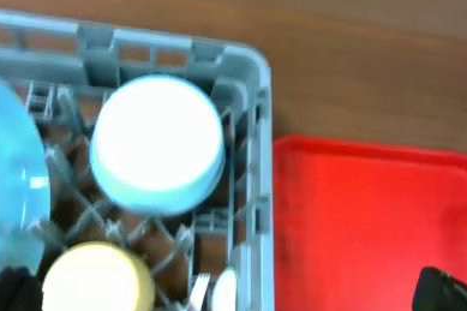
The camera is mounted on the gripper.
Centering the tool tip on the red tray @ x=388, y=210 calls for a sideways translation of 17 cm to the right.
In the pointing direction, the distance still to close between the jaws and the red tray @ x=388, y=210 is 27 cm.
